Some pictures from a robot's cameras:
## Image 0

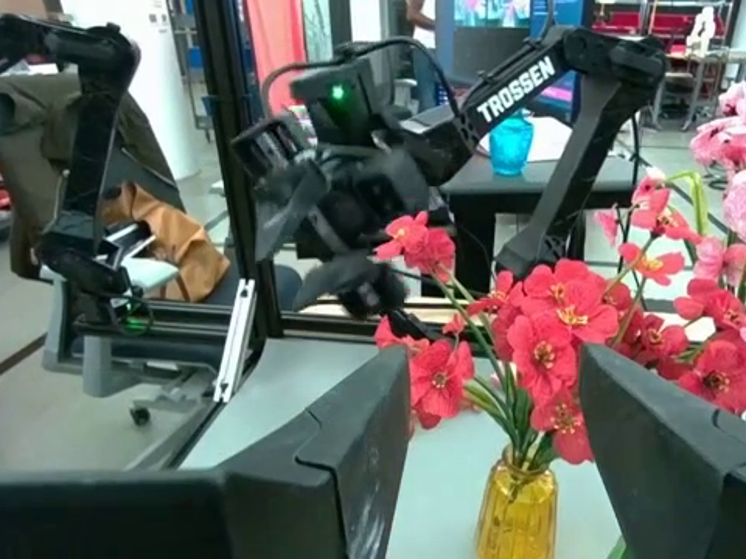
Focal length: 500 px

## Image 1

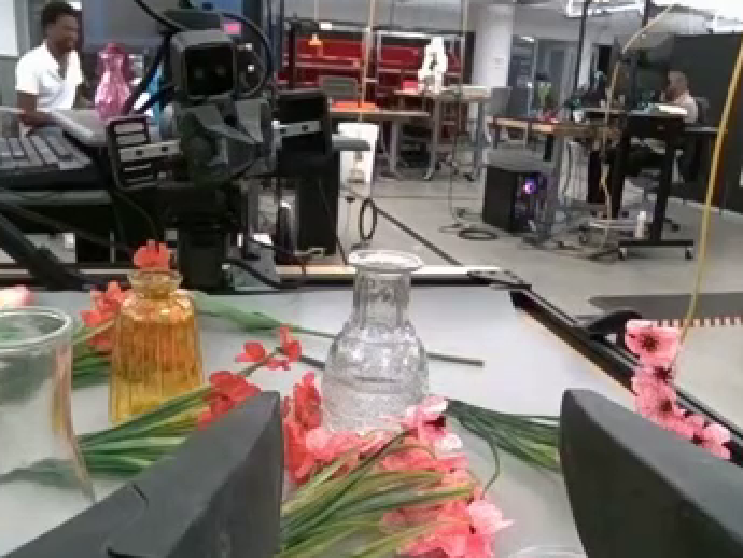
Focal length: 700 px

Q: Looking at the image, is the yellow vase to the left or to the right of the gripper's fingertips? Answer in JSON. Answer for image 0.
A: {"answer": "right"}
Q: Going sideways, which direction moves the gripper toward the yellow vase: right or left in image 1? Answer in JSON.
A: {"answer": "left"}
